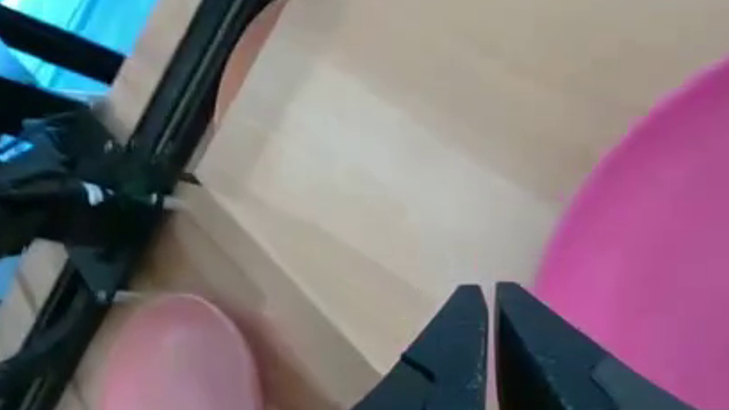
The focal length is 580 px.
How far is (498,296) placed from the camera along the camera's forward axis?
3.80 inches

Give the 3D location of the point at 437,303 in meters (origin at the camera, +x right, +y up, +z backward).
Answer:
(0.026, -0.035, -0.204)

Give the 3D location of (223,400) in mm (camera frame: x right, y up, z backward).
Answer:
(-111, -156, -475)

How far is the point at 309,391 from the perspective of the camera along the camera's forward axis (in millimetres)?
424

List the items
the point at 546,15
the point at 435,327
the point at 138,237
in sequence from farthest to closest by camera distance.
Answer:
the point at 138,237 → the point at 546,15 → the point at 435,327

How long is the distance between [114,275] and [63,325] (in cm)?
8.4

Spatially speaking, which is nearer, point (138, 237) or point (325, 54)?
point (325, 54)

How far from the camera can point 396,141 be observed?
0.229 meters

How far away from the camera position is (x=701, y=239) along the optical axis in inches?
5.56

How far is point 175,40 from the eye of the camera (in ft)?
1.933

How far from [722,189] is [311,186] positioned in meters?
0.162

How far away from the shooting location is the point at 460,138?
210 mm

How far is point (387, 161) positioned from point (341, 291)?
55mm

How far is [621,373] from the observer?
0.066 m

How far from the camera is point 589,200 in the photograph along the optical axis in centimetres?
15.6

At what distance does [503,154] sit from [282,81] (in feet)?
0.406

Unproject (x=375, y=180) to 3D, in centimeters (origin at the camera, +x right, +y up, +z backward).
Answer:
(0.5, 1.0, -23.2)

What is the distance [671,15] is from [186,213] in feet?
1.524

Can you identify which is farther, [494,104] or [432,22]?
[432,22]

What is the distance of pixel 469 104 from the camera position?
21.0cm

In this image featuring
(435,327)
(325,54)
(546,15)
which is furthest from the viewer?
(325,54)

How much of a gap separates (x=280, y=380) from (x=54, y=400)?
31.3cm

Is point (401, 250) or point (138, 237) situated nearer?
point (401, 250)
